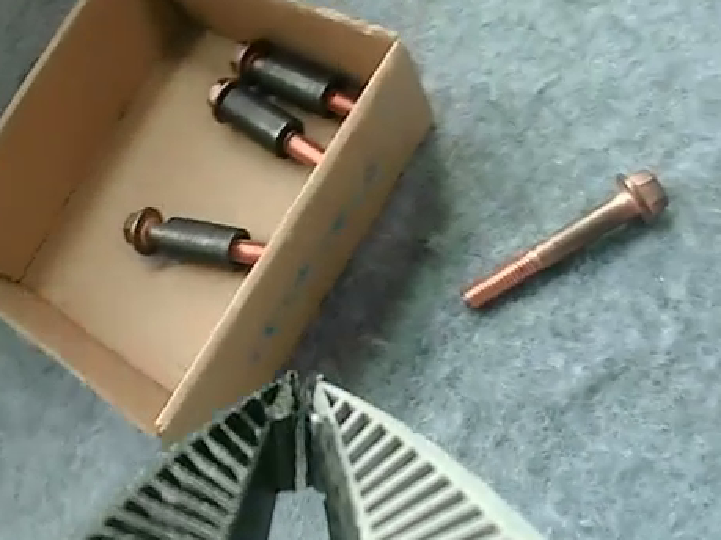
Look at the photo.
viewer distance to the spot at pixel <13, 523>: 0.30 meters.
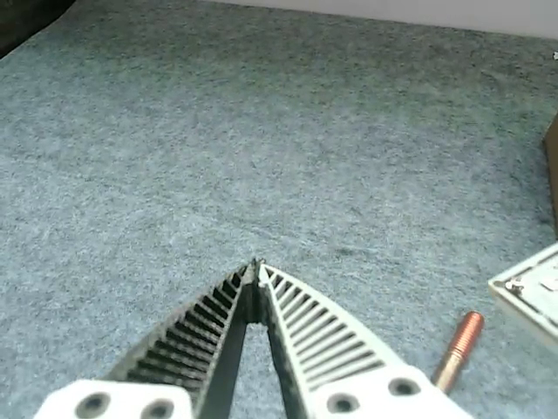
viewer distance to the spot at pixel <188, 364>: 0.09 meters.
